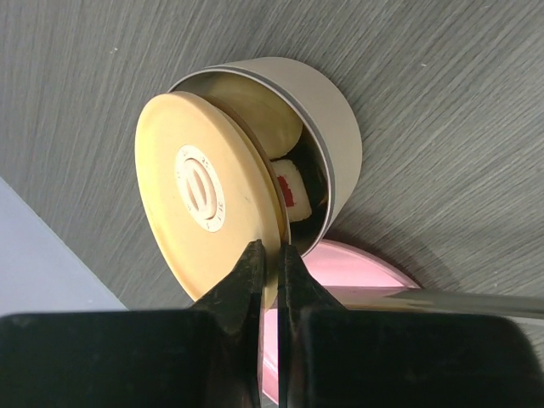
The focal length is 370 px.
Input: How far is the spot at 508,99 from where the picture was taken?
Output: approx. 179 mm
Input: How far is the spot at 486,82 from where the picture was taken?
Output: approx. 181 mm
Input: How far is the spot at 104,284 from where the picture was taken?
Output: approx. 459 mm
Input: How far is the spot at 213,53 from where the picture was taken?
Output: approx. 247 mm
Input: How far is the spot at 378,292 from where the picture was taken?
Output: approx. 221 mm
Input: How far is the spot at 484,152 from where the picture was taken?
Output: approx. 194 mm
